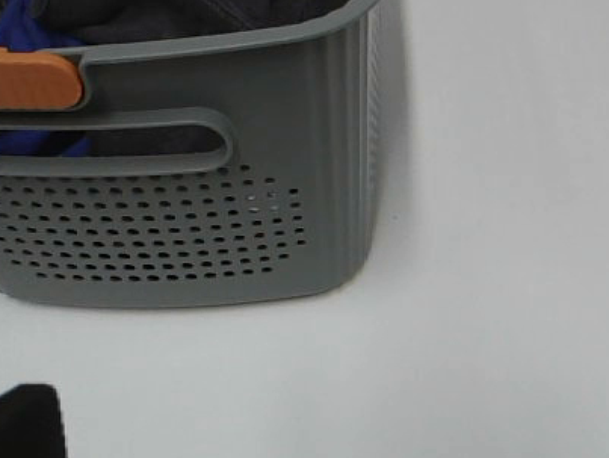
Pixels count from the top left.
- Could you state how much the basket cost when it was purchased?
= The purchase price cannot be determined from the photo.
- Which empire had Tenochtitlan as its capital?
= The Aztec Empire
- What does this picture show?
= The picture shows a perforated grey basket containing dark and blue fabric on a white surface, with part of a black object at the lower left.
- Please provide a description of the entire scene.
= A grey plastic basket with rows of small holes and an orange piece on its rim stands on a plain white surface, holding dark and blue fabric. The surface to the right of the basket is largely empty. A black object is partly visible in the lower left corner.
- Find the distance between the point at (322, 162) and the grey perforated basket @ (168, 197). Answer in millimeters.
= 75
